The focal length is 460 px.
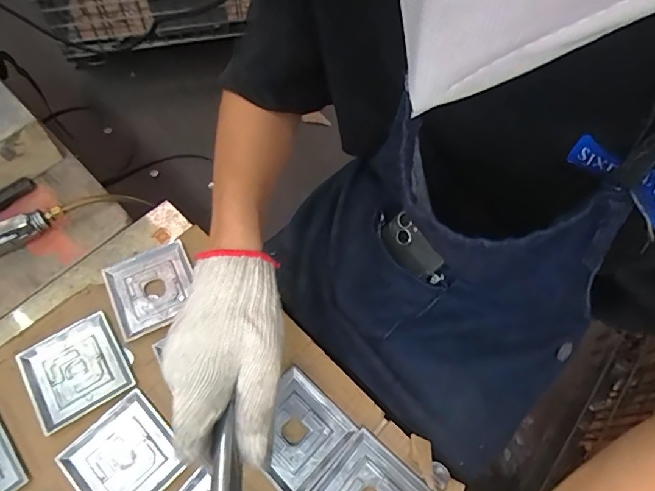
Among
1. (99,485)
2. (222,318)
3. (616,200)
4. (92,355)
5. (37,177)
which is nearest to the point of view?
(616,200)

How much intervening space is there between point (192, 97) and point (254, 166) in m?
1.26

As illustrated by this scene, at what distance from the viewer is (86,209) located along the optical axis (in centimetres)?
52.5

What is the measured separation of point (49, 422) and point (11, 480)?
5.4cm

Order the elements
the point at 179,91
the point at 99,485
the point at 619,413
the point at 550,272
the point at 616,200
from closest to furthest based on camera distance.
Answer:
the point at 616,200
the point at 550,272
the point at 99,485
the point at 619,413
the point at 179,91

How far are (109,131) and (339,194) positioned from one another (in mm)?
1088

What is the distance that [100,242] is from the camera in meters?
0.51

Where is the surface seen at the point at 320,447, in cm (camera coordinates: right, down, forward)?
(-0.7, 19.2, 43.5)

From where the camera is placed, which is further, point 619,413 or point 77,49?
point 77,49

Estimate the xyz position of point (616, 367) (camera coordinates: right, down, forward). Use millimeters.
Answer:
(623, 263, 1016)

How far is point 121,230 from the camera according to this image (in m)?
0.52

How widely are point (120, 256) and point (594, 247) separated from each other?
448mm

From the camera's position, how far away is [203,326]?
29.4cm

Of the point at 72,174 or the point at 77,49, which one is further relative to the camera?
the point at 77,49

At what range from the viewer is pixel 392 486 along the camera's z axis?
423 millimetres

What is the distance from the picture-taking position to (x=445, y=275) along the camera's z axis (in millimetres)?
462

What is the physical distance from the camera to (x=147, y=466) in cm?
41.5

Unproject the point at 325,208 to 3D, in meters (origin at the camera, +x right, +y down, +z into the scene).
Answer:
(-0.004, -0.046, 0.567)

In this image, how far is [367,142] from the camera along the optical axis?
416mm

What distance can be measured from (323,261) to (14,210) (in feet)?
1.22

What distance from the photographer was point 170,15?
130.4 cm

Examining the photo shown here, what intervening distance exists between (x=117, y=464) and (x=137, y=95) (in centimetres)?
125.9

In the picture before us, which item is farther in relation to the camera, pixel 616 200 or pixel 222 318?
pixel 222 318
